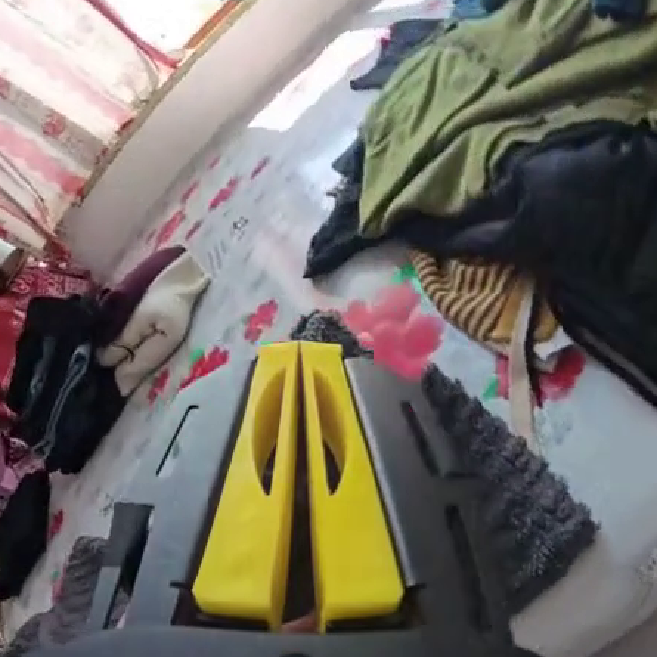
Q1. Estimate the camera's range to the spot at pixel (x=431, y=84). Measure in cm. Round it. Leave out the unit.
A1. 61

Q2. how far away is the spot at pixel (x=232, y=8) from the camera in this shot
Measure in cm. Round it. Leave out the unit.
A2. 173

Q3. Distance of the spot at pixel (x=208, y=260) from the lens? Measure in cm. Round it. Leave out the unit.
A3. 115

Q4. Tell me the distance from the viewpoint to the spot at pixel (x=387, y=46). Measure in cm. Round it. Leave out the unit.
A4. 110

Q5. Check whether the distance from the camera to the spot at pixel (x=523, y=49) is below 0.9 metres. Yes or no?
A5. yes

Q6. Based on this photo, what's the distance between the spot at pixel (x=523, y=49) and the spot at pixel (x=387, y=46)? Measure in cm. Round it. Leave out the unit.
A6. 85

